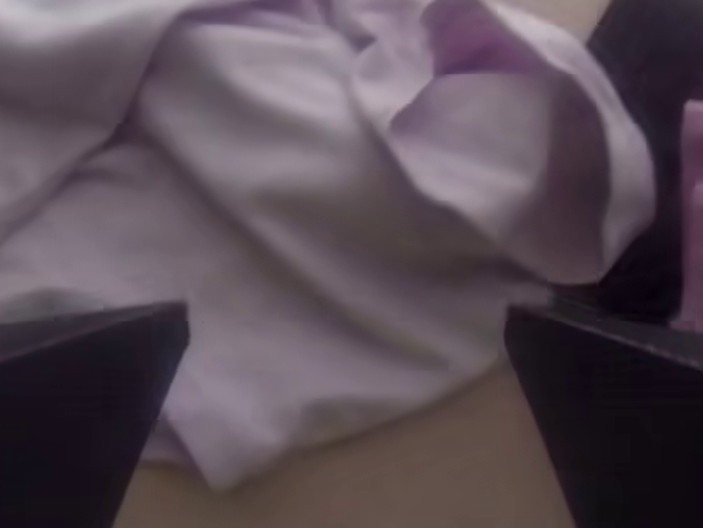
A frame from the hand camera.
Comparing pixel (91, 454) with pixel (171, 25), the nearer to the camera is pixel (91, 454).
Looking through the camera, pixel (691, 297) is about 0.161 m away.
Pixel (329, 3) has a depth from the camera of 0.216 m.
The estimated depth of pixel (151, 286) from the camera is 0.240 m.
The z-distance from the camera to pixel (677, 48) is 0.214 m.
The photo places pixel (438, 266) at a depth of 0.222 m.
A string stretched from pixel (691, 297) to pixel (329, 3) would measure 0.193 m.
